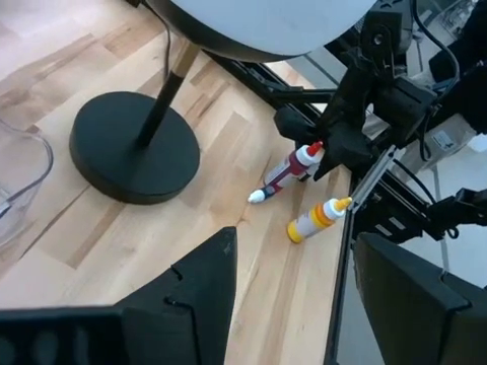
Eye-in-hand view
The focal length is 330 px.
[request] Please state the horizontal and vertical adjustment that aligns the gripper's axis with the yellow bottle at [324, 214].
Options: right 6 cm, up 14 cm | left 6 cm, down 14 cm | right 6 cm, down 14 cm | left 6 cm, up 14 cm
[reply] right 6 cm, down 14 cm
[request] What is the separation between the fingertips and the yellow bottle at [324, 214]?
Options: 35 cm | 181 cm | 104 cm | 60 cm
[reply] 35 cm
